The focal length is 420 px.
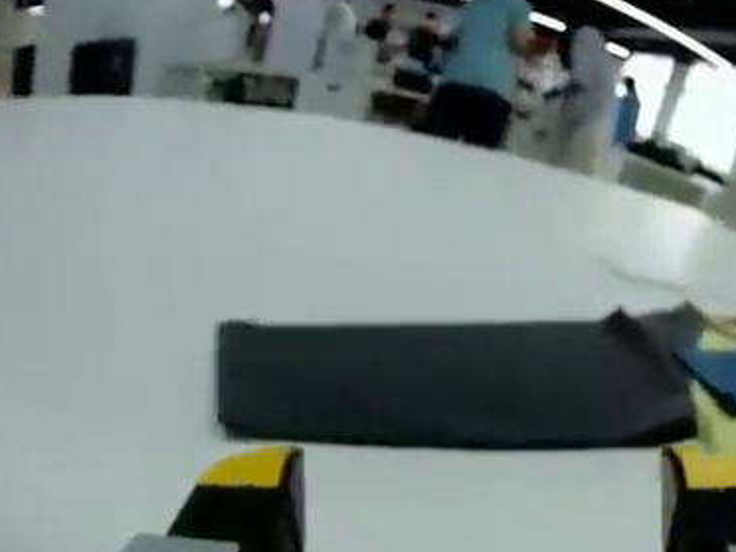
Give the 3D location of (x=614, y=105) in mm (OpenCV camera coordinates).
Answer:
(1225, -908, 1774)

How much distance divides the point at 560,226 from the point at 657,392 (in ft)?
1.120

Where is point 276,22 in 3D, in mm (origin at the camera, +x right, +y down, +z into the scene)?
(-567, -1297, 1896)

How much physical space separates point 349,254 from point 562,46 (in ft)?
6.742

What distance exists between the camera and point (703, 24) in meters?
3.074

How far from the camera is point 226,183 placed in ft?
1.562

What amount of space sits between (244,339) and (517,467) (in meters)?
0.174

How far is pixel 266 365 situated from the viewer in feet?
0.776

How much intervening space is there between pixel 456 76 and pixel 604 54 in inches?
31.63

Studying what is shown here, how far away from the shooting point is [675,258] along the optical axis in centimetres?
52.8

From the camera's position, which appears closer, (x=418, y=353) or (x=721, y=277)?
(x=418, y=353)

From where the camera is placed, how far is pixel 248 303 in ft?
0.934

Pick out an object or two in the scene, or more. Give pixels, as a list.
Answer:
- white tabletop (66, 266)

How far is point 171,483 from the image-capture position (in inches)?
6.25

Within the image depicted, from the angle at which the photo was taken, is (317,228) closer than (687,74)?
Yes

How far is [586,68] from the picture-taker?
5.569ft

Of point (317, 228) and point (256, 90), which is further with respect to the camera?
point (256, 90)

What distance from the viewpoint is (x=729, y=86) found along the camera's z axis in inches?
128.38
